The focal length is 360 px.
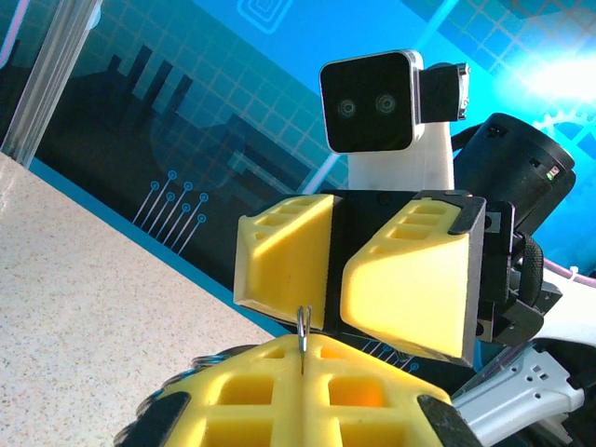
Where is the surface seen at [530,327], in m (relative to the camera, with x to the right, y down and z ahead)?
(0.156, 0.070, 0.241)

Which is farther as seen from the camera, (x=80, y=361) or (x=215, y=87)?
(x=215, y=87)

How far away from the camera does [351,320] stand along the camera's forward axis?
0.294ft

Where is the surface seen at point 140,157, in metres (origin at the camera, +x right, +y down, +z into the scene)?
(-0.302, -0.125, 0.691)

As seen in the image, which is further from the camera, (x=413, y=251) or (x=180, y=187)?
(x=180, y=187)

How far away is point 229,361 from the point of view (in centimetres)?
7.5

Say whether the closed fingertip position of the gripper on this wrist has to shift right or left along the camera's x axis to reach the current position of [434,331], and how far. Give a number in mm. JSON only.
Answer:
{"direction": "right", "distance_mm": 35}

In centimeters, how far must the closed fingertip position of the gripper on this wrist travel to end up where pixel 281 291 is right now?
3.1

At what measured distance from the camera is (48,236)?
553 millimetres

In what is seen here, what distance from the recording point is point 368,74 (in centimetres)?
16.0

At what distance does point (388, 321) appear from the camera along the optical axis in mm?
92

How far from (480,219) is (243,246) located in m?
0.077

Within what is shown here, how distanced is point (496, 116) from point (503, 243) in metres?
0.103

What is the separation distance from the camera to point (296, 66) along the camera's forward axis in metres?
0.613

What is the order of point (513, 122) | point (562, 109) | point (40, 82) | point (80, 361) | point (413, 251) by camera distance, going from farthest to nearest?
point (40, 82) > point (562, 109) > point (80, 361) > point (513, 122) > point (413, 251)

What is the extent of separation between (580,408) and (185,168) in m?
0.670

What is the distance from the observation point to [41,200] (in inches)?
23.83

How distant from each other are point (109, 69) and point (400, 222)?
2.314ft

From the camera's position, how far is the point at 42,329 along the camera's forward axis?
42.9 cm

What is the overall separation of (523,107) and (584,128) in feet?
0.350

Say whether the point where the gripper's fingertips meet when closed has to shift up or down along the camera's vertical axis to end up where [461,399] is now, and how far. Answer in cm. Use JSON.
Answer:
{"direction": "down", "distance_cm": 17.8}

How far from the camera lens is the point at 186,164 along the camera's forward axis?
685 millimetres

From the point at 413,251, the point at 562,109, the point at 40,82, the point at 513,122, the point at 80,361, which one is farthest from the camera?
the point at 40,82

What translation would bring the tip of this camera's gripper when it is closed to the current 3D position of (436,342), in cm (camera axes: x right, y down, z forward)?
(3.5, -0.3, 0.2)

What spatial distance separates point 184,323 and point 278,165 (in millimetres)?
317

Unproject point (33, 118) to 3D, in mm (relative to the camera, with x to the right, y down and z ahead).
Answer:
(-487, -192, 661)
